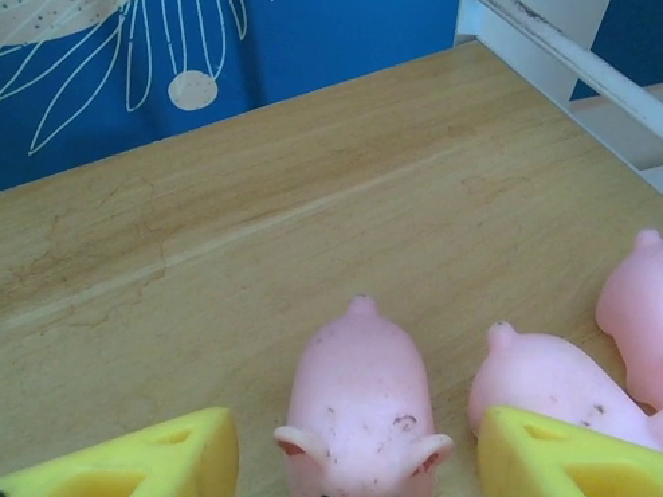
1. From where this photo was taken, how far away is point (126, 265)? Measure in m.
0.154 metres.
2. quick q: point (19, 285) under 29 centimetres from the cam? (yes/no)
Yes.
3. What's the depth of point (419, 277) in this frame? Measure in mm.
149 millimetres.
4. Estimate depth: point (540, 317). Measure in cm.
14.0 centimetres.
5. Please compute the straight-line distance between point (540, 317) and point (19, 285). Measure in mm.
145 millimetres.
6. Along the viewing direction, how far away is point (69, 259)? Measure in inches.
6.1 inches.
